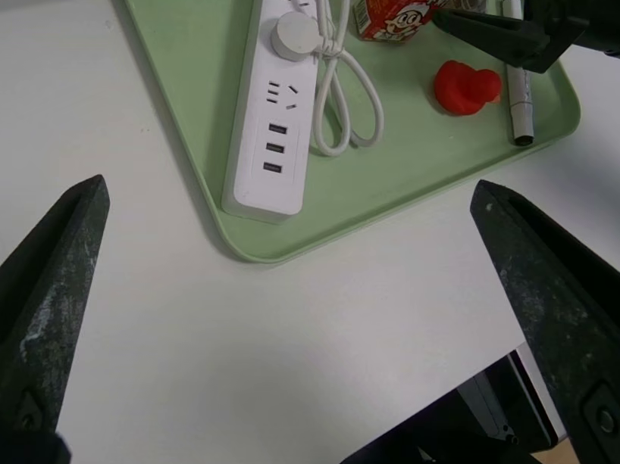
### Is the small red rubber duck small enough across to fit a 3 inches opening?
yes

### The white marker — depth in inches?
17

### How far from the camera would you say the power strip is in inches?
13

